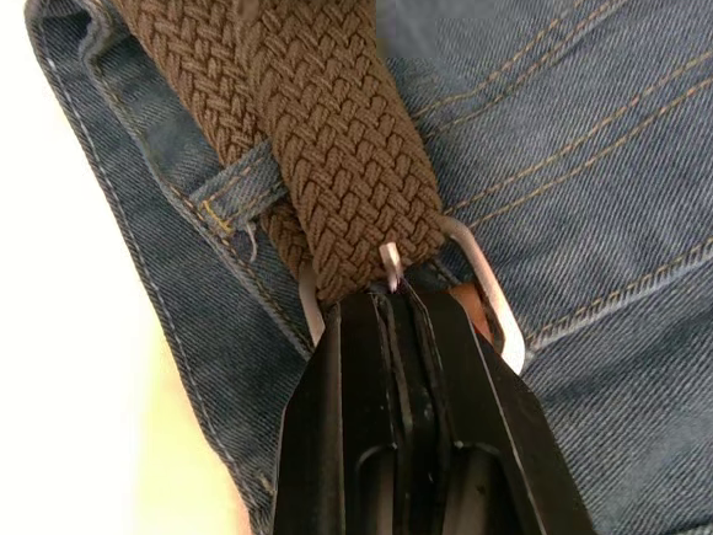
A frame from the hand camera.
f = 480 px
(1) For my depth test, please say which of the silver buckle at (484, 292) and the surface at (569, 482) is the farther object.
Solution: silver buckle at (484, 292)
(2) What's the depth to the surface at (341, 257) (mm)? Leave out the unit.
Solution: 91
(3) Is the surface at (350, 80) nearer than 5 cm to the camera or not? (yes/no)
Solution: No
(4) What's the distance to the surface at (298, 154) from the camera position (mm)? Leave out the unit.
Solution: 90
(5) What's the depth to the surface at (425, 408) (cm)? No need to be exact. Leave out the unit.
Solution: 6
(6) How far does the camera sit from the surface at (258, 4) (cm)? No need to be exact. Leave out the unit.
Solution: 9
